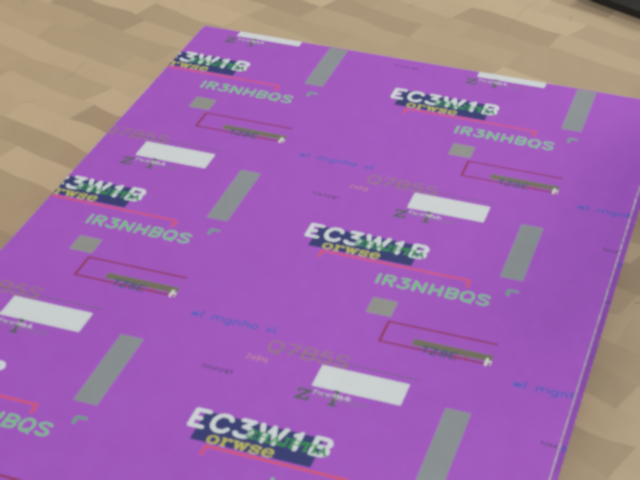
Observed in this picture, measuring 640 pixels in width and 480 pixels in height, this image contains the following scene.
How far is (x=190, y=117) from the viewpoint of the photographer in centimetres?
44.8

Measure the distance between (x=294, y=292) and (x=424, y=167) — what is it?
70 mm

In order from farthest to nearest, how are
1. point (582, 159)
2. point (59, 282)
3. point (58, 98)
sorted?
1. point (58, 98)
2. point (582, 159)
3. point (59, 282)

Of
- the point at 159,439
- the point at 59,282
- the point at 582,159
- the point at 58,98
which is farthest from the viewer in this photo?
the point at 58,98

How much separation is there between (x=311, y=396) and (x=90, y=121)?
0.168 metres

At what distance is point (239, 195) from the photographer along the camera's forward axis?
414 mm

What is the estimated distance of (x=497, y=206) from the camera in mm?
412

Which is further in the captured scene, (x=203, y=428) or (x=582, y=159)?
(x=582, y=159)

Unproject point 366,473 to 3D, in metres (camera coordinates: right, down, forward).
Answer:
(0.010, 0.049, 0.324)

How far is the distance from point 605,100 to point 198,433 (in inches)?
7.45

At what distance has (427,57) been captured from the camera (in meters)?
0.520

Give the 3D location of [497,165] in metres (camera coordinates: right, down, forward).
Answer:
(0.049, -0.021, 0.429)

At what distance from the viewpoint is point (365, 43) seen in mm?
528

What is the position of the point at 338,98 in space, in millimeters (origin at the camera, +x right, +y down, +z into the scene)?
(6, -42, 459)

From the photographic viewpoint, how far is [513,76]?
1.672 feet

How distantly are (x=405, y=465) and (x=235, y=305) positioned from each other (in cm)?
6.8

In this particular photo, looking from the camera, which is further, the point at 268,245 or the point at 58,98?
the point at 58,98

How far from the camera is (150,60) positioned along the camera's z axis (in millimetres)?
514

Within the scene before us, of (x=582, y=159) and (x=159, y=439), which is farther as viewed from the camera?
(x=582, y=159)

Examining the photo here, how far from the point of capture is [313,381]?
1.146 ft

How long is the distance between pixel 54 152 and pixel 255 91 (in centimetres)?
6.3

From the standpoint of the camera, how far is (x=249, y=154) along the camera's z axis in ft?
1.416
